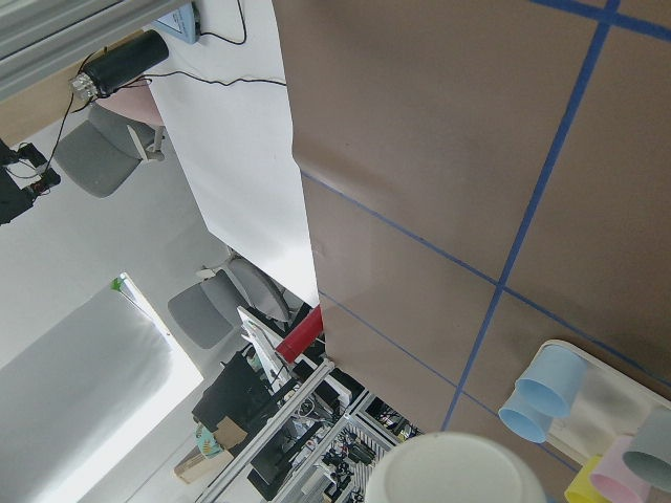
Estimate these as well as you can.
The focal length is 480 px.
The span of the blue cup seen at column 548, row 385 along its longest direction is 9.7 centimetres.
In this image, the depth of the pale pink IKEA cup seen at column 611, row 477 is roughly 68.8 centimetres.
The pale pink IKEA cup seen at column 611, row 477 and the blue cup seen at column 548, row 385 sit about 18.9 centimetres from each other.
